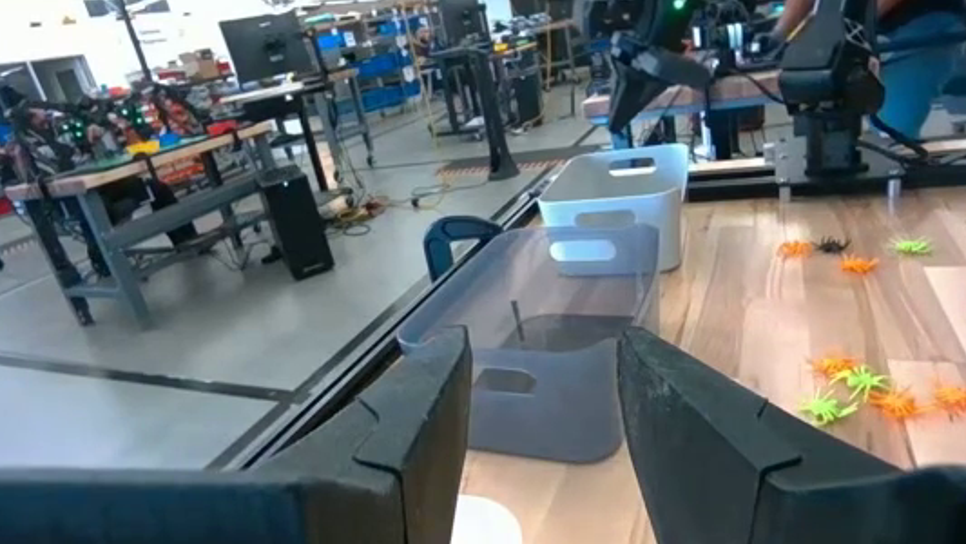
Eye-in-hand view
[request] What advance is still needed to bring the fingertips level with the green spider @ [821, 407]?
[reply] The along-axis distance from the fingertips to the green spider @ [821, 407] works out to 20.2 centimeters.
[request] Estimate how far the green spider @ [821, 407] sits to the left or right of the gripper tips.
[reply] With respect to the gripper tips, the lateral displacement of the green spider @ [821, 407] is 18.4 centimeters to the right.
[request] In this wrist-cam shot, should you move up or down to point straight at the green spider @ [821, 407]?
[reply] For pointing at the green spider @ [821, 407], the required shift in the wrist image is down.
